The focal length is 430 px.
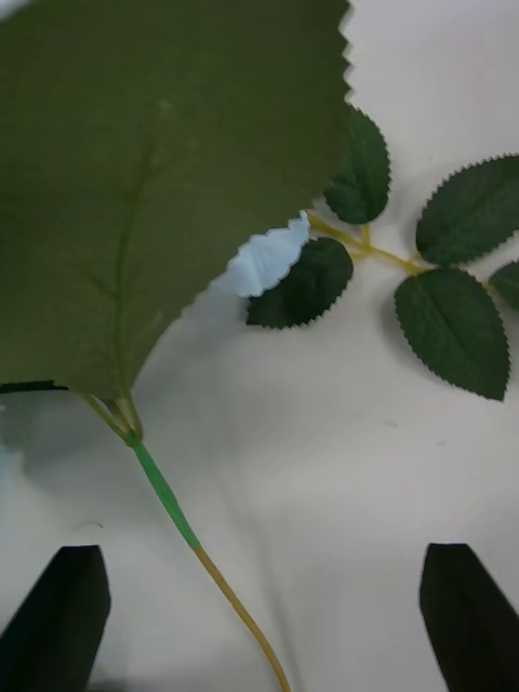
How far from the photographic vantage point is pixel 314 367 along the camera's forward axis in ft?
0.536

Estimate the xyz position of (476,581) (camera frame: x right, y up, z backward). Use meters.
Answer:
(0.048, -0.050, -0.090)

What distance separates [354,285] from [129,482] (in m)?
0.116

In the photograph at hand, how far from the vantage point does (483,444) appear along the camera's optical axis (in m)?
0.157

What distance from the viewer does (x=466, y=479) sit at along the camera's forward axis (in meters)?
0.158

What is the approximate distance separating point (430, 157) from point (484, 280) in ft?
0.172

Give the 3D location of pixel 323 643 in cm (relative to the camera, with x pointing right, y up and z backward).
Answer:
(2.6, -11.2, -15.9)

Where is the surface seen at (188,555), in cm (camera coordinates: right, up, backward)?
(-2.5, -8.0, -16.3)

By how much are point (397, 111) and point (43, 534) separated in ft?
0.715

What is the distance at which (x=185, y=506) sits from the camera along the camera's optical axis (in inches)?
6.46

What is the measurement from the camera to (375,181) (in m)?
0.158

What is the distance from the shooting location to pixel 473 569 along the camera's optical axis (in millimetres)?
93

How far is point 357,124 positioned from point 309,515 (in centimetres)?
14.8

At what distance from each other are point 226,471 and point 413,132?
151 mm

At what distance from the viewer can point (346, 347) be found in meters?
0.163

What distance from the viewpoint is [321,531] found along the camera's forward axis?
160mm

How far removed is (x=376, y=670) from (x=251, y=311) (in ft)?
0.468

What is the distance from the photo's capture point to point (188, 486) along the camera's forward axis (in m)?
0.164
